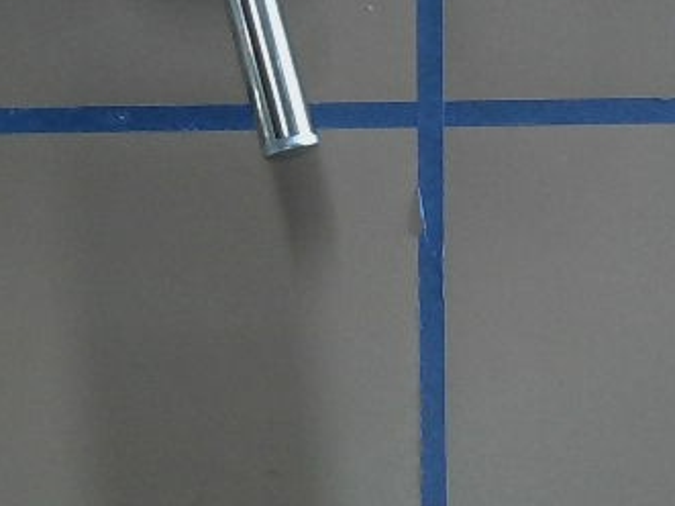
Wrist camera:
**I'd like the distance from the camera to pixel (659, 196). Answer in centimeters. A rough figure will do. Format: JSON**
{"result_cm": 35}

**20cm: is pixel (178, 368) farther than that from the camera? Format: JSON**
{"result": true}

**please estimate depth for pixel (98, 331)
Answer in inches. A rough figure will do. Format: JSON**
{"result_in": 15}

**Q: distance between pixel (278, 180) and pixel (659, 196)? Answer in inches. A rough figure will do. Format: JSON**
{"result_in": 6}

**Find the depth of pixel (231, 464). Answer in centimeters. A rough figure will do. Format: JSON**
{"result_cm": 38}

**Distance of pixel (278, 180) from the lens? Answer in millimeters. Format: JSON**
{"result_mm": 366}

